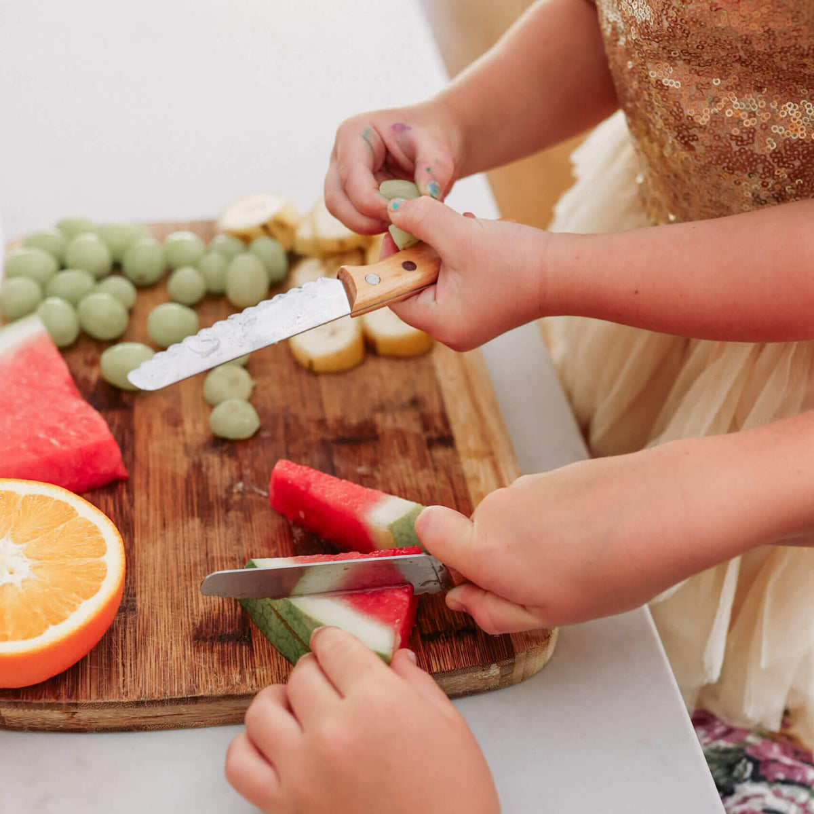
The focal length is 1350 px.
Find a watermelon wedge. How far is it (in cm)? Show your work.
Location: (336, 611)
Opposite edges: (249, 614), (414, 609)
Span in the image = sqrt((414 - 249)**2 + (614 - 609)**2) = 165 px
Actual span ~ 6.8 cm
Depth = focal length * actual span / span in the image = 1350 * 6.8 / 165 = 55.6 cm
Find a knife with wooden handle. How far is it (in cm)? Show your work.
Location: (292, 316)
Opposite edges: (127, 377), (438, 257)
Span in the image = sqrt((438 - 127)**2 + (377 - 257)**2) = 333 px
Actual span ~ 14.2 cm
Depth = focal length * actual span / span in the image = 1350 * 14.2 / 333 = 57.6 cm
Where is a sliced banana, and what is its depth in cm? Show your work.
Location: (261, 218)
Opposite edges: (220, 216), (300, 220)
Span in the image = sqrt((300 - 220)**2 + (220 - 216)**2) = 80 px
Actual span ~ 4.4 cm
Depth = focal length * actual span / span in the image = 1350 * 4.4 / 80 = 74.3 cm
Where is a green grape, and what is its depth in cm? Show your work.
Location: (123, 362)
Opposite edges: (104, 379), (146, 345)
Span in the image = sqrt((146 - 104)**2 + (379 - 345)**2) = 54 px
Actual span ~ 2.7 cm
Depth = focal length * actual span / span in the image = 1350 * 2.7 / 54 = 67.5 cm
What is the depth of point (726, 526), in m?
0.507
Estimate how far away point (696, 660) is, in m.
0.644
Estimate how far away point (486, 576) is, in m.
0.531
